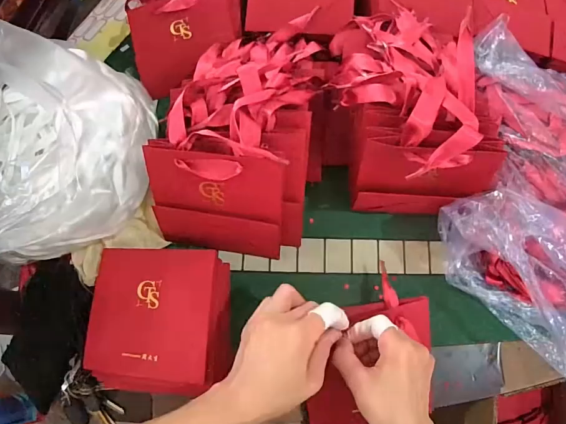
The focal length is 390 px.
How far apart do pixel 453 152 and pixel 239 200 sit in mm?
208

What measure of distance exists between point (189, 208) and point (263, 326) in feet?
0.521

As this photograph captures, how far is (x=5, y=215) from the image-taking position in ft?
0.841

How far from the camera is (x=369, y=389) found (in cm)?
29.8

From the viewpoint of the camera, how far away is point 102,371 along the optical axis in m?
0.359

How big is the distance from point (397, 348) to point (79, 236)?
312 mm

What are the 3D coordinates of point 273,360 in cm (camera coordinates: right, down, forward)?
(-0.8, 11.6, 28.8)

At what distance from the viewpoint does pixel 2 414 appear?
0.598 metres

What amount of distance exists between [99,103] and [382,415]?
0.390m

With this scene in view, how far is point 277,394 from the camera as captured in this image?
28.0cm

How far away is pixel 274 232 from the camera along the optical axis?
40.5 centimetres

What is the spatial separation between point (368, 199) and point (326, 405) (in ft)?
0.743

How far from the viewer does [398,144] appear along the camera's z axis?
0.336 m

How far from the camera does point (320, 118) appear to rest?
18.02 inches

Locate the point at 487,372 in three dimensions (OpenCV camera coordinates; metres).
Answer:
(0.241, 0.188, 0.381)

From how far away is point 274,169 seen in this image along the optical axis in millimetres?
353

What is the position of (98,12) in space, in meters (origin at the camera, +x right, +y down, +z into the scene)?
(-0.342, -0.370, 0.579)

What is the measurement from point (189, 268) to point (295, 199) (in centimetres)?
13.2
